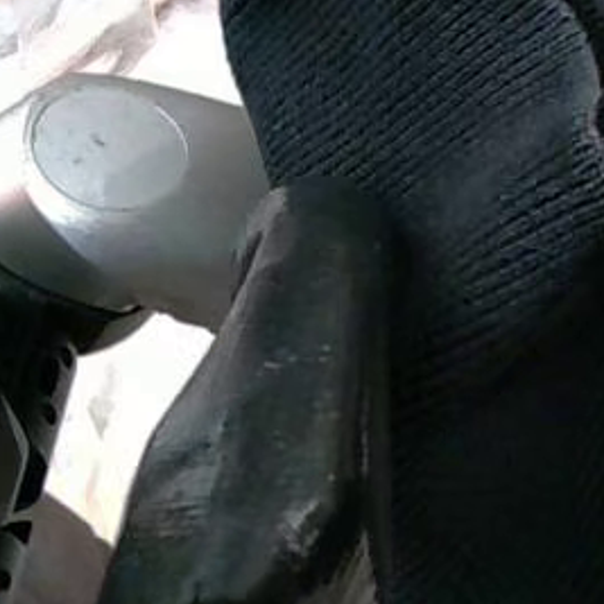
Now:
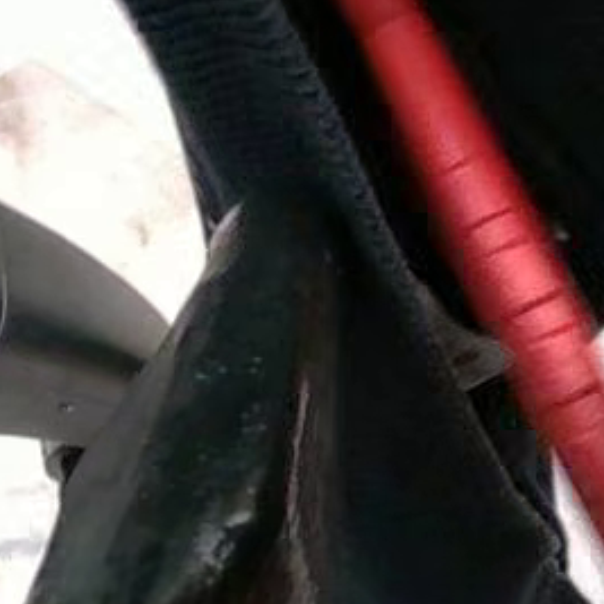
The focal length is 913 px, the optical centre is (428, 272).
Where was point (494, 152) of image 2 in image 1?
moved
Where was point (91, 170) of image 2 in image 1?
hidden
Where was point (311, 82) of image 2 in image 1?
moved
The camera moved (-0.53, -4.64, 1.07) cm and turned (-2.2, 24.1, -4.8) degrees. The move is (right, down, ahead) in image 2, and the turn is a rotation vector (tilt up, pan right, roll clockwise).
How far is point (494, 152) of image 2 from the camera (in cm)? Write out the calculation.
Match in image 1: it moved, so can't triangulate
Depth by eye ≈ 8.9 cm
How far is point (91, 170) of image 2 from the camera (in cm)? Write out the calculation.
Match in image 1: hidden, so can't triangulate
Depth by eye ≈ 101.1 cm
